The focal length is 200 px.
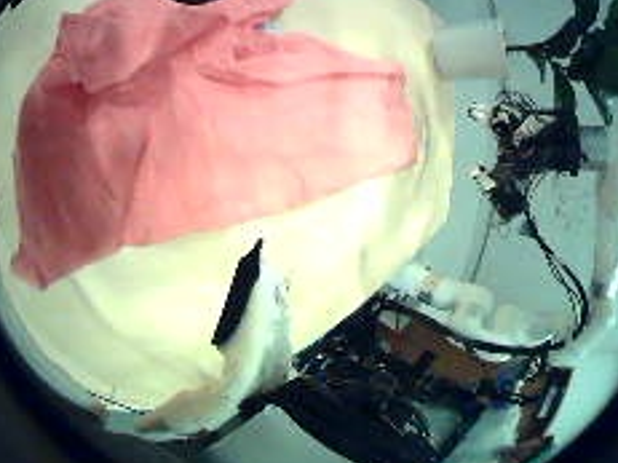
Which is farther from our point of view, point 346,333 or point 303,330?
point 346,333

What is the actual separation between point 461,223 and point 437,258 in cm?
36.8

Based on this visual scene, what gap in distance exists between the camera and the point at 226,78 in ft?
0.47

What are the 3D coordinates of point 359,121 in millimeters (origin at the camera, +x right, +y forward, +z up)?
(78, 271, 164)

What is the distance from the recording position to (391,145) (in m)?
0.34

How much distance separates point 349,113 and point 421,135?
0.28 metres

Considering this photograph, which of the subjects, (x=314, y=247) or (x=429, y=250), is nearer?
(x=314, y=247)

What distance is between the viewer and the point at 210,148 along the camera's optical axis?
170 millimetres

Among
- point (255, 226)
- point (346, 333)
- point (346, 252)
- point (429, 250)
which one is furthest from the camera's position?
point (429, 250)

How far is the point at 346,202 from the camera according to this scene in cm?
33.7

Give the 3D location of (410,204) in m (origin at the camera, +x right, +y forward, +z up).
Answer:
(0.262, 0.488, 0.057)

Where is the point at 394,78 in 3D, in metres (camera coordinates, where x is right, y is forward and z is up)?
(0.152, 0.265, 0.259)

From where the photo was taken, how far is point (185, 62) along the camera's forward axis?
11.9 cm

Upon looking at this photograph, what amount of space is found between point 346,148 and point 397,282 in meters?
0.49

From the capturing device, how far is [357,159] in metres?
0.28

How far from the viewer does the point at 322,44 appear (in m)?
0.18

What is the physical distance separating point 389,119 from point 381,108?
0.03 meters

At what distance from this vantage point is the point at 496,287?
3.551ft

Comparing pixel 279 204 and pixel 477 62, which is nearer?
pixel 279 204

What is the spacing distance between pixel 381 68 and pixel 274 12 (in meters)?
0.19

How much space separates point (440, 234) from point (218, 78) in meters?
1.52

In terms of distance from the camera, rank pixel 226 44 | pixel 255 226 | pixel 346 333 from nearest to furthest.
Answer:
pixel 226 44 < pixel 255 226 < pixel 346 333

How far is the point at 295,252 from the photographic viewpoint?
315 millimetres
